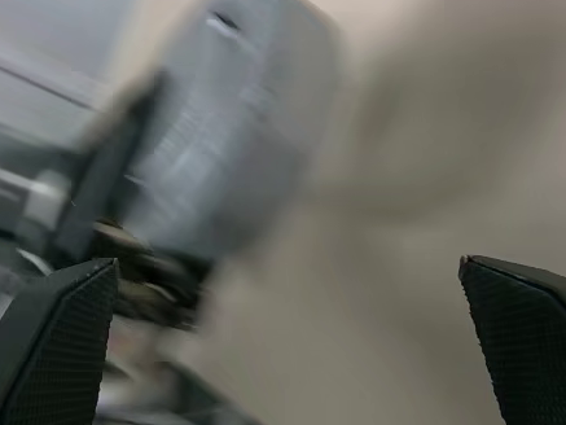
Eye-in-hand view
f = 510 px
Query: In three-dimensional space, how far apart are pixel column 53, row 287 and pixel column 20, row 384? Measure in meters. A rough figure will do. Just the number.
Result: 0.02
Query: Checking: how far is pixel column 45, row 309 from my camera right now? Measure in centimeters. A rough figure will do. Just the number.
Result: 7
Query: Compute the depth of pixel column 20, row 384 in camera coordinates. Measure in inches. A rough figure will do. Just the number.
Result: 2
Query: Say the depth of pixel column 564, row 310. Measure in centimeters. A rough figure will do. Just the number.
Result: 8
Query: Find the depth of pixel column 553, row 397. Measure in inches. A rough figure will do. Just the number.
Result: 3
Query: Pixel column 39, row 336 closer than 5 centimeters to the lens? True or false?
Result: False
